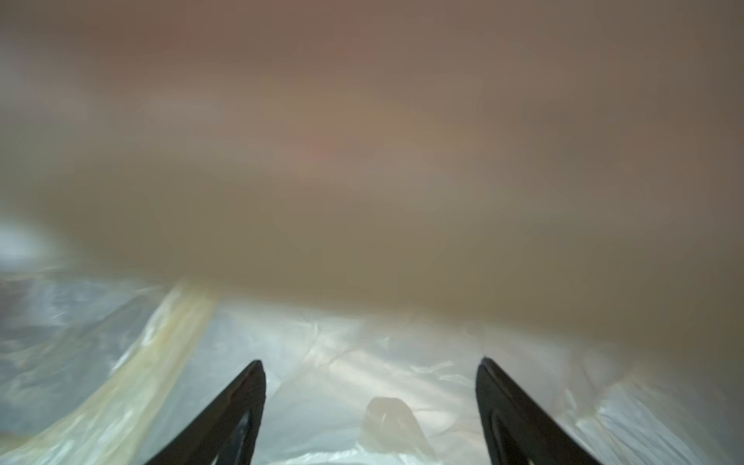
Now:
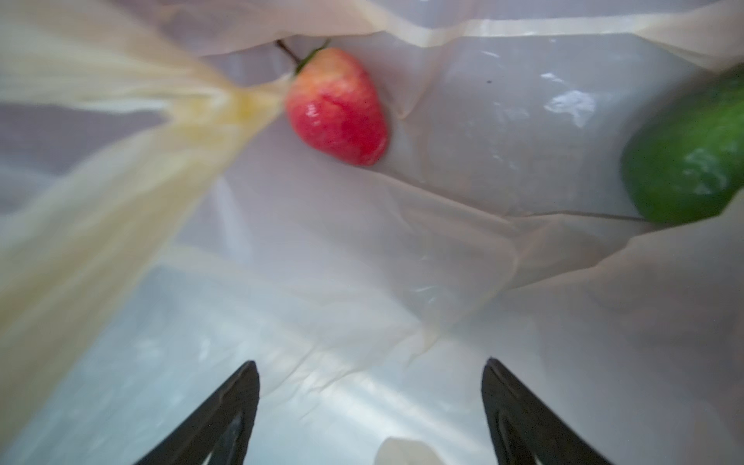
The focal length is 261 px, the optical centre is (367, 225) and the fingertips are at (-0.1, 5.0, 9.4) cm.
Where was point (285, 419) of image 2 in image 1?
[305, 388]
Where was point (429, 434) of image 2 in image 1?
[406, 389]
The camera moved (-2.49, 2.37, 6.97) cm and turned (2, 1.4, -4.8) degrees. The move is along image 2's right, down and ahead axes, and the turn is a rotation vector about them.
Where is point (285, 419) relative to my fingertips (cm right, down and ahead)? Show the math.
In image 1: (305, 388)
Lens distortion: small, but non-square pixels can throw off triangulation
Depth ≈ 23.0 cm
Right of the camera ≈ -7.3 cm
Down from the camera ≈ 16.0 cm
From the fingertips = (right, down, depth) − fingertips = (-7.3, 16.0, 23.0) − (-0.1, 5.0, 9.4) = (-7.2, 11.0, 13.6) cm
Between the fingers? no
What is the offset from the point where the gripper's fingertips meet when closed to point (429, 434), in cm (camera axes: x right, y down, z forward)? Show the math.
In image 1: (406, 389)
Lens distortion: small
Without the rotation = (406, 389) rotated by (-2, -1.4, 4.8) degrees = (386, 404)
Parallax in x = 386 − 429 = -43 px
Pixels from centre = 386 − 367 = 19 px
Depth = (focal length × move right − pixels from centre × move ahead) / parallax = (261 × (-2.49) − 19 × 6.97) / (-43) = (-649.89 − 132.43) / (-43) = -782.32 / (-43) = 18.2 cm
Right of the camera ≈ 4.3 cm
Down from the camera ≈ 13.7 cm
From the fingertips = (right, down, depth) − fingertips = (4.3, 13.7, 18.2) − (-0.1, 5.0, 9.4) = (4.4, 8.7, 8.8) cm
Between the fingers? no
